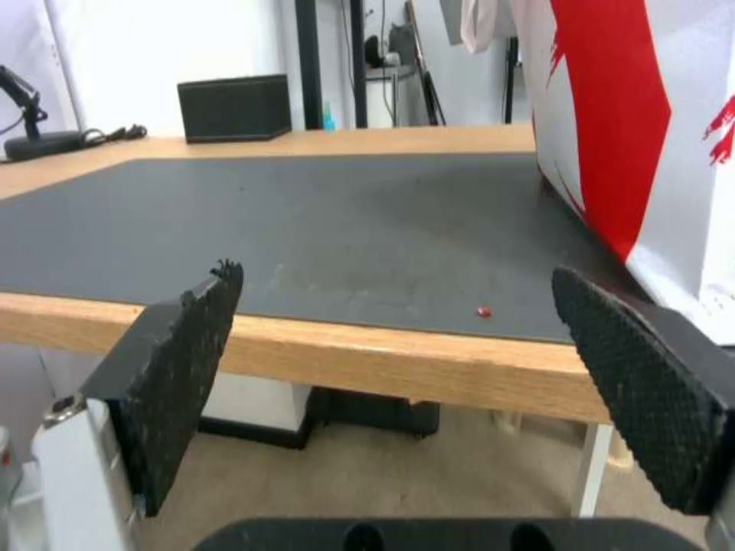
**I'd like the distance from the camera to the point at column 269, row 184. Measure in millimetres. A rough figure will do.**
Looks like 489 mm.

**From where this photo was taken, how far away is the side panel at column 612, row 114 (millimetres)? A rough figure will do.**
The camera is 212 mm from the side panel at column 612, row 114.

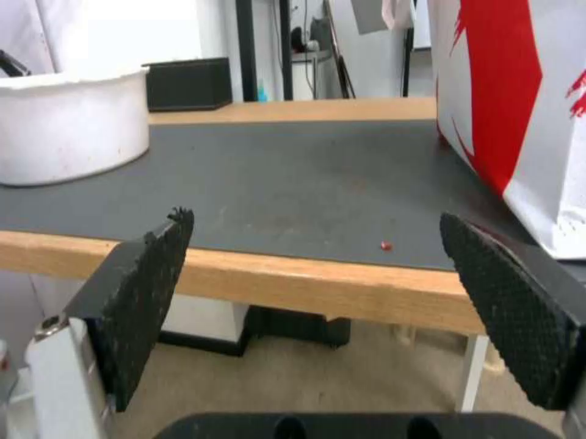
**I'd like the distance from the camera to the tiny red crumb at column 386, row 246. Measure in millimetres. A rough figure will do.**
Looks like 232 mm.

**From where this photo was taken, how far away is the bag at column 519, row 104 (millimetres)? A rough figure will do.**
The camera is 200 mm from the bag at column 519, row 104.

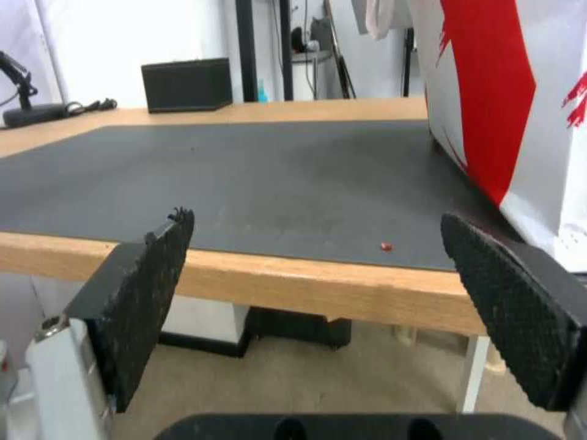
**I'd like the distance from the camera to the tiny red crumb at column 386, row 245. Measure in millimetres. A rough figure will do.**
Looks like 233 mm.

**From where this photo was taken, how far away is the point at column 383, row 115 (millimetres)? A rough figure will do.**
The camera is 587 mm from the point at column 383, row 115.

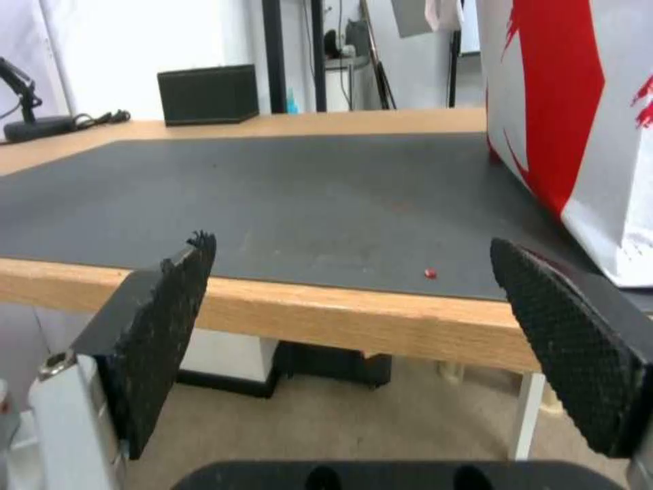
**I'd like the distance from the camera to the tiny red crumb at column 429, row 273. Measure in millimetres. A rough figure will do.**
Looks like 234 mm.

**From where this photo was taken, how far away is the point at column 113, row 179 (millimetres)? A rough figure will do.**
The camera is 474 mm from the point at column 113, row 179.

